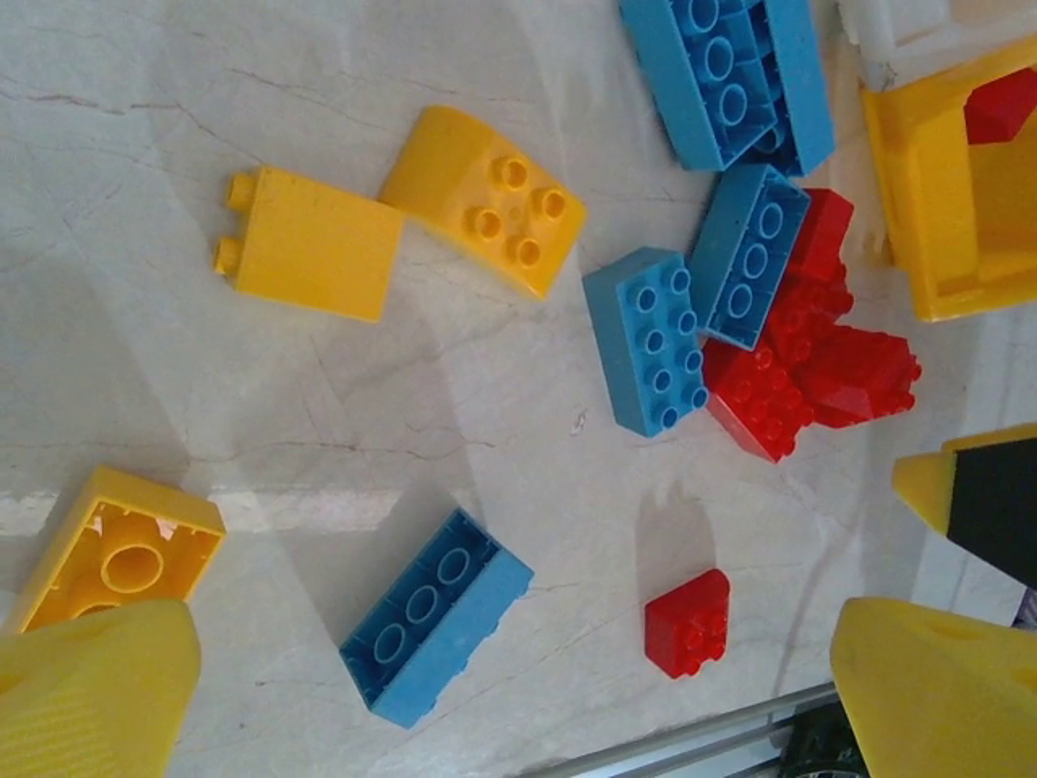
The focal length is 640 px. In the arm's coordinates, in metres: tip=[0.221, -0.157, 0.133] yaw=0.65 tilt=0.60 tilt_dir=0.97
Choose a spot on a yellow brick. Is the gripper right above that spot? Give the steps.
Yellow brick: pixel (135, 542)
Going straight down, the gripper lands at: (293, 421)
Error right in the picture: about -0.045 m
Error up in the picture: about -0.016 m
Picture right, in the arm's axes = (cos(yaw), sin(yaw)) = (cos(0.65), sin(0.65)) = (0.796, 0.605)
Picture up, in the arm's axes = (-sin(yaw), cos(yaw)) = (-0.605, 0.796)
Move = error right * picture right + error up * picture up = -0.045 * (0.796, 0.605) + (-0.016) * (-0.605, 0.796) = (-0.026, -0.040) m
Target = tip + move = (0.221, -0.157) + (-0.026, -0.040) = (0.195, -0.197) m
Distance to move = sqrt((-0.026)^2 + (-0.040)^2) = 0.048 m
Lined up (within 0.02 m)? 0.048 >= 0.02, so no
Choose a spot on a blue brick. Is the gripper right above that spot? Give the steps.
Blue brick: pixel (415, 641)
Going straight down, the gripper lands at: (293, 421)
Error right in the picture: about 0.026 m
Error up in the picture: about -0.072 m
Picture right, in the arm's axes = (cos(yaw), sin(yaw)) = (cos(0.65), sin(0.65)) = (0.796, 0.605)
Picture up, in the arm's axes = (-sin(yaw), cos(yaw)) = (-0.605, 0.796)
Move = error right * picture right + error up * picture up = 0.026 * (0.796, 0.605) + (-0.072) * (-0.605, 0.796) = (0.064, -0.042) m
Target = tip + move = (0.221, -0.157) + (0.064, -0.042) = (0.285, -0.199) m
Distance to move = sqrt(0.064^2 + (-0.042)^2) = 0.077 m
Lined up (within 0.02 m)? 0.077 >= 0.02, so no
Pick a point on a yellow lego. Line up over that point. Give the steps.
Yellow lego: pixel (462, 179)
Going straight down, the gripper lands at: (293, 421)
Error right in the picture: about 0.046 m
Error up in the picture: about 0.068 m
Picture right, in the arm's axes = (cos(yaw), sin(yaw)) = (cos(0.65), sin(0.65)) = (0.796, 0.605)
Picture up, in the arm's axes = (-sin(yaw), cos(yaw)) = (-0.605, 0.796)
Move = error right * picture right + error up * picture up = 0.046 * (0.796, 0.605) + 0.068 * (-0.605, 0.796) = (-0.005, 0.082) m
Target = tip + move = (0.221, -0.157) + (-0.005, 0.082) = (0.216, -0.075) m
Distance to move = sqrt((-0.005)^2 + 0.082^2) = 0.082 m
Already lined up (within 0.02 m)? 0.082 >= 0.02, so no
